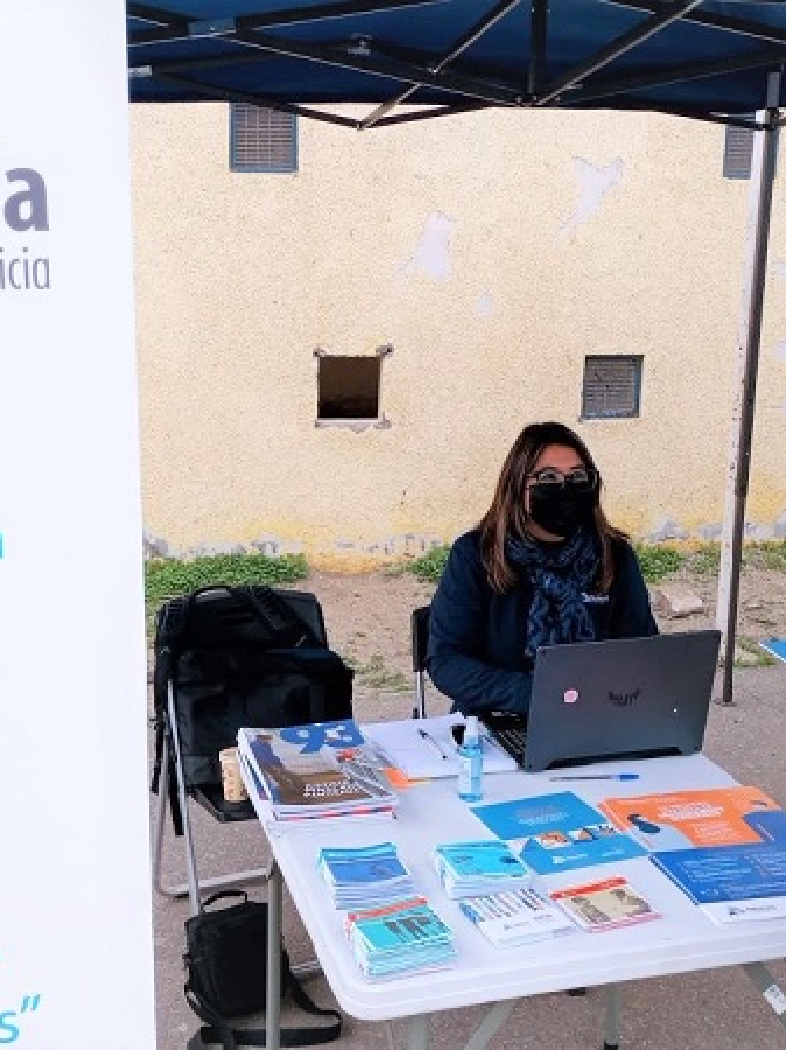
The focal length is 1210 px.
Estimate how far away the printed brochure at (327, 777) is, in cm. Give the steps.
Edges: (245, 777), (387, 767)
Real size ≈ 29.4 cm
Size in the image = √((387 - 245)² + (777 - 767)²) = 142 px
Depth = focal length · real size / size in the image = 1210 · 29.4 / 142 = 250.5 cm
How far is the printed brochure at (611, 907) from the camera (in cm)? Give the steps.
Edges: (550, 895), (659, 916)
Real size ≈ 18.5 cm
Size in the image = √((659 - 550)² + (916 - 895)²) = 111 px
Depth = focal length · real size / size in the image = 1210 · 18.5 / 111 = 201.7 cm
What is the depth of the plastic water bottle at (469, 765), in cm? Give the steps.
Edges: (472, 717), (469, 802)
Real size ≈ 17.6 cm
Size in the image = √((472 - 469)² + (802 - 717)²) = 85 px
Depth = focal length · real size / size in the image = 1210 · 17.6 / 85 = 250.5 cm
